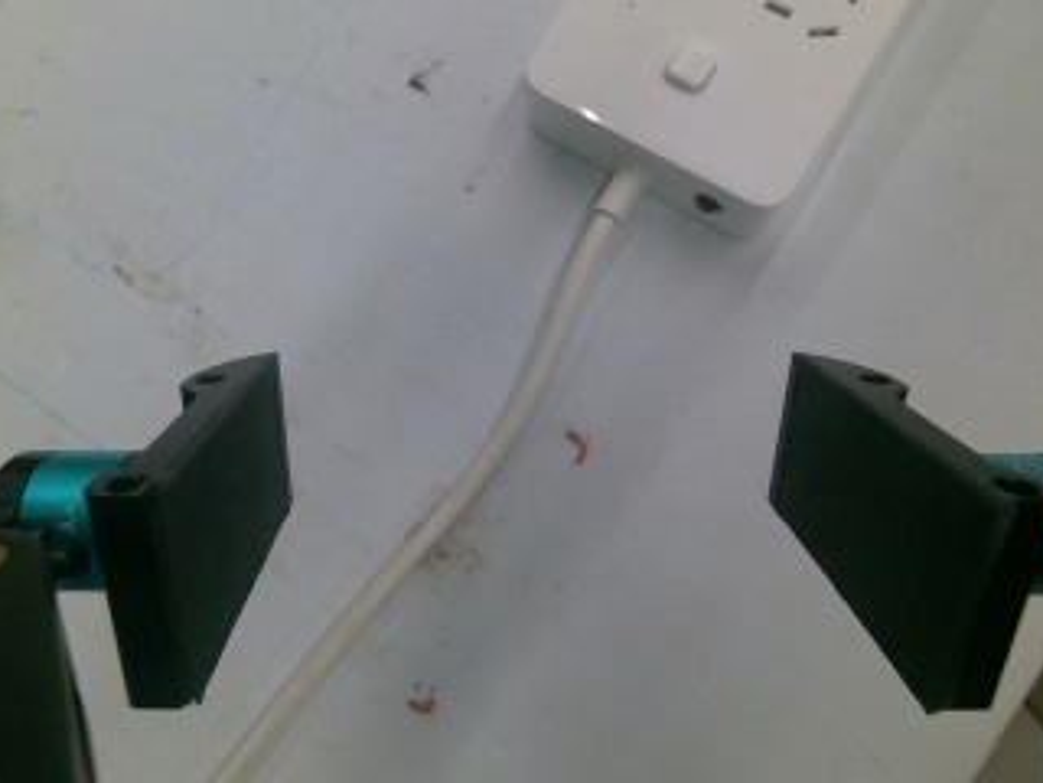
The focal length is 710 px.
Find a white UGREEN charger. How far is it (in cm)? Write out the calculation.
Location: (702, 89)
Edges: (532, 119), (842, 119)
Span in pixels = 842 − 532 = 310 px
Actual span ≈ 8.9 cm
Depth = focal length × actual span ÷ span in pixels = 710 × 8.9 ÷ 310 = 20.4 cm
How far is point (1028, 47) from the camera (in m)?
0.22
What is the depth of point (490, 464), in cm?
22.9
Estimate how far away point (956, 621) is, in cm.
7.5
